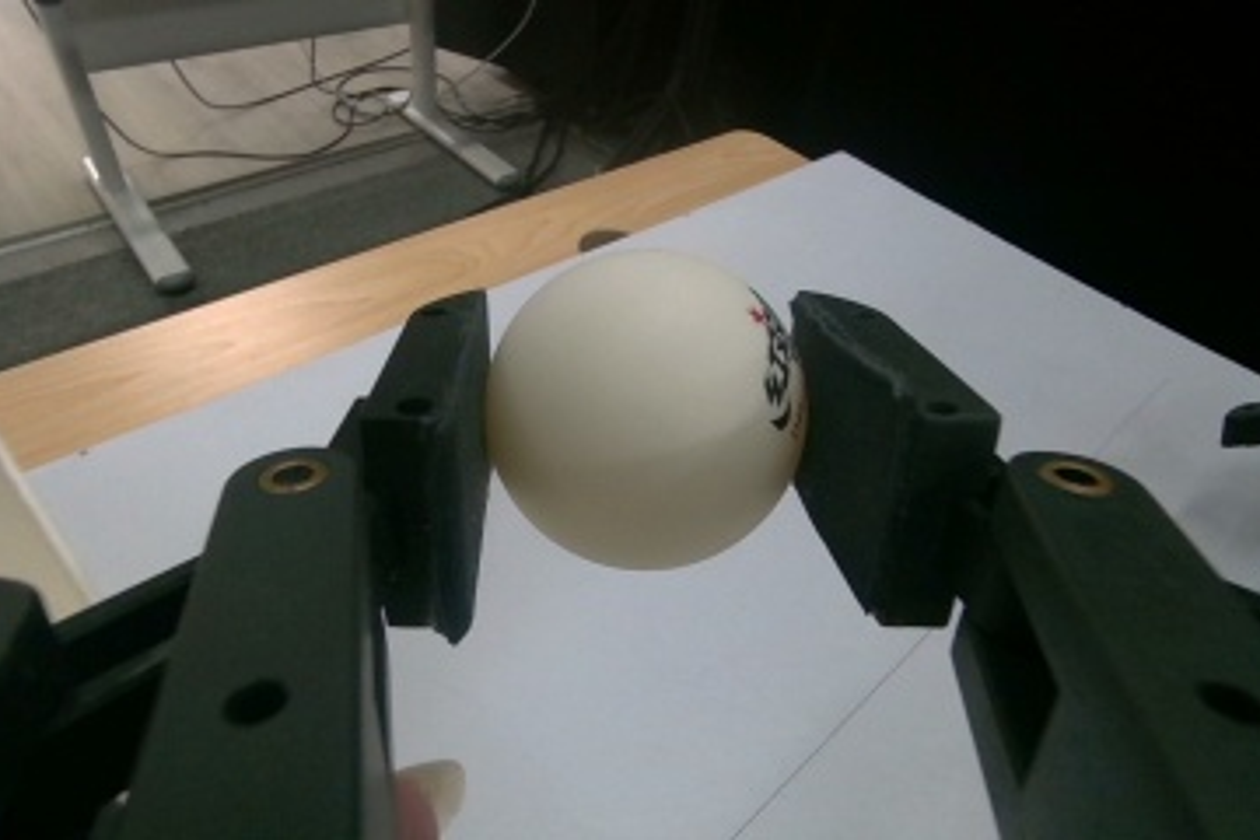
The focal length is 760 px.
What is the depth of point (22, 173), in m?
1.714
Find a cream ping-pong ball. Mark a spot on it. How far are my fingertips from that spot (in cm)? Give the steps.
Where the fingertips would meet: pixel (624, 386), depth ≈ 10.8 cm
Cream ping-pong ball: pixel (645, 418), depth ≈ 9.2 cm
Forward = object depth - fingertip depth = 9.2 - 10.8 = -1.6 cm
Right of the fingertips ≈ 0.2 cm
Down from the fingertips ≈ 0.5 cm
Straight-line distance = sqrt(forward^2 + right^2 + down^2) = sqrt((-1.6)^2 + 0.2^2 + 0.5^2) = 1.7 cm
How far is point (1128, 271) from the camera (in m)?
1.045
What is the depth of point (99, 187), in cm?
163.7
